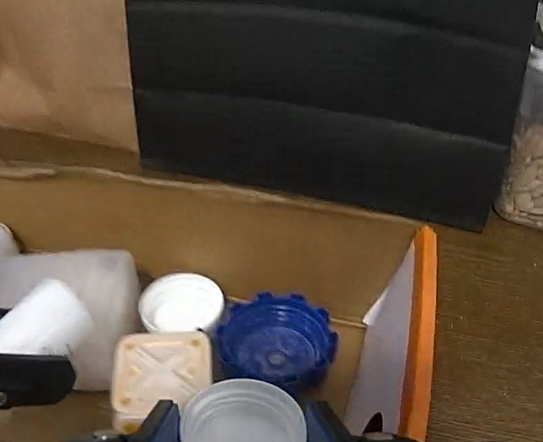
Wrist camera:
From where the picture was taken, the point at [239, 184] is about 0.367 m away.
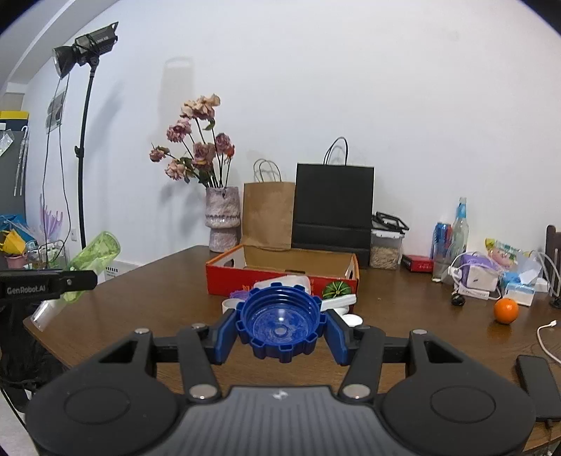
From where the picture was taken, the point at [131, 113] is about 1.064 m away.
